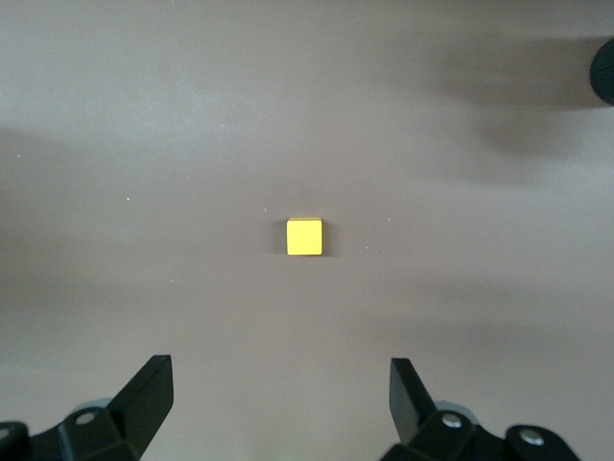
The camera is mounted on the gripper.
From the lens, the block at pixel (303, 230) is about 20.8 inches away.
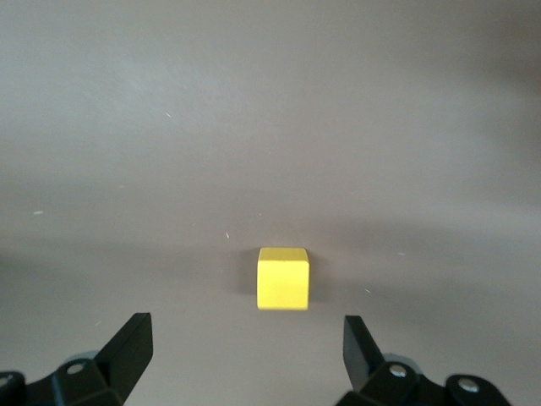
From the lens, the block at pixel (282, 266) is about 12.2 inches away.
